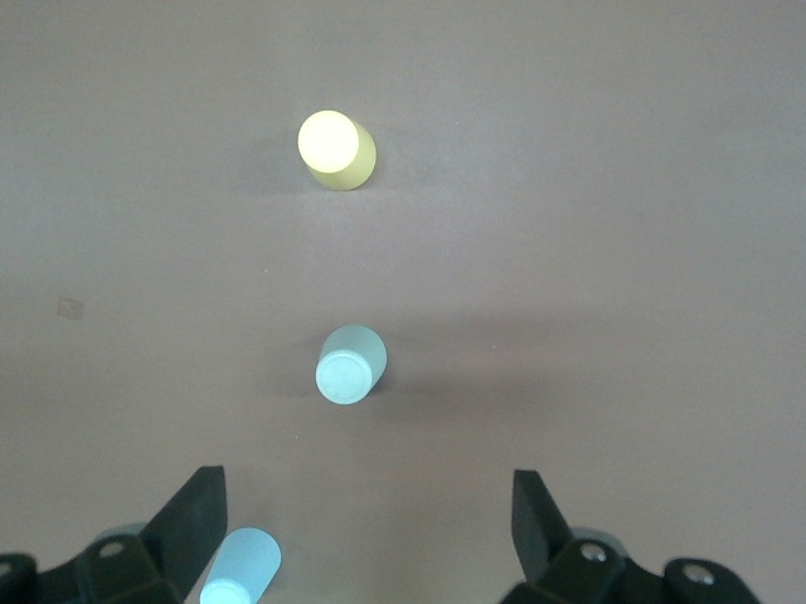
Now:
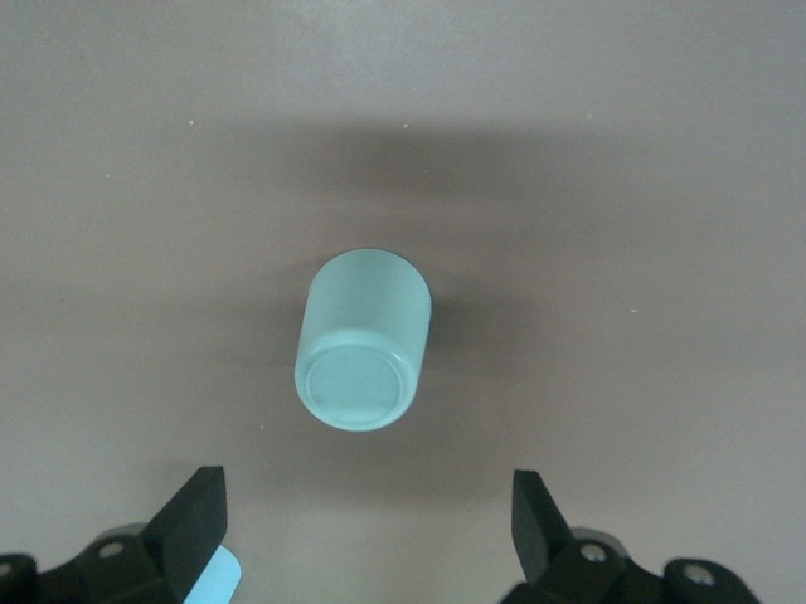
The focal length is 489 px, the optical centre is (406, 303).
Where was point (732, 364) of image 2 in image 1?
[555, 374]
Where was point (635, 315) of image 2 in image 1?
[493, 350]
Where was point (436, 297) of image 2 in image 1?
[386, 348]
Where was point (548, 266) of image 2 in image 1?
[441, 326]
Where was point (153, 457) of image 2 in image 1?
[228, 465]
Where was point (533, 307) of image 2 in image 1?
[438, 350]
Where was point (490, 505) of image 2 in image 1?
[437, 486]
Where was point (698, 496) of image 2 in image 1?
[566, 469]
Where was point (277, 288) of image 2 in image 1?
[304, 350]
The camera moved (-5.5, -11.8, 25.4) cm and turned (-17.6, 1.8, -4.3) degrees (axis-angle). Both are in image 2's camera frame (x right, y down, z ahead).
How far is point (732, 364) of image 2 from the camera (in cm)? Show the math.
Match in image 1: (555, 374)
Lens distortion: small
Corrected for the turn = (555, 374) rotated by (17.6, -1.8, 4.3) degrees = (538, 233)
Shift in x = 538 - 732 = -194 px
Pixels from centre = 538 - 406 = 132 px
Depth = (focal length * move right - pixels from centre * move ahead) / shift = (489 * (-5.5) - 132 * 25.4) / (-194) = (-2689.5 - 3352.8) / (-194) = -6042.3 / (-194) = 31.1 cm
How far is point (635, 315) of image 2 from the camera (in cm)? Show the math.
Match in image 1: (493, 350)
Lens distortion: small
Corrected for the turn = (493, 350) rotated by (17.6, -1.8, 4.3) degrees = (480, 204)
Shift in x = 480 - 635 = -155 px
Pixels from centre = 480 - 406 = 74 px
Depth = (focal length * move right - pixels from centre * move ahead) / shift = (489 * (-5.5) - 74 * 25.4) / (-155) = (-2689.5 - 1879.6) / (-155) = -4569.1 / (-155) = 29.5 cm
